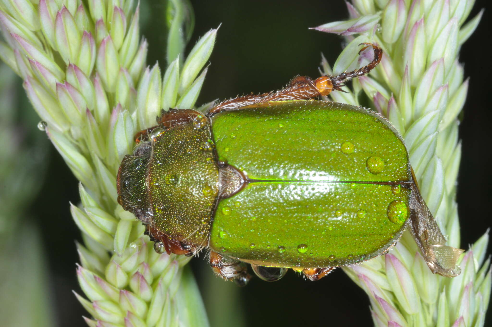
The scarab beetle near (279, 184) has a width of 1 centimeter.
